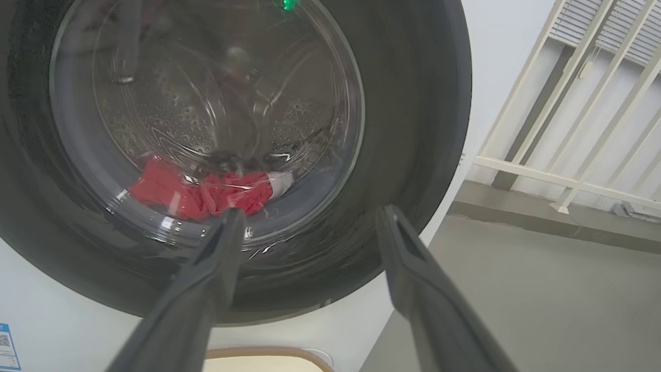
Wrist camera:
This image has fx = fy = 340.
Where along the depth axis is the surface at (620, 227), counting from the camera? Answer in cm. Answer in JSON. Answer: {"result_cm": 166}
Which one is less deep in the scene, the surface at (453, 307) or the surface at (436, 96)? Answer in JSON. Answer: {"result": "surface at (453, 307)"}
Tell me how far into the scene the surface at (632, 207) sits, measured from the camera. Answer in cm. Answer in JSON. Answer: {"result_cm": 176}
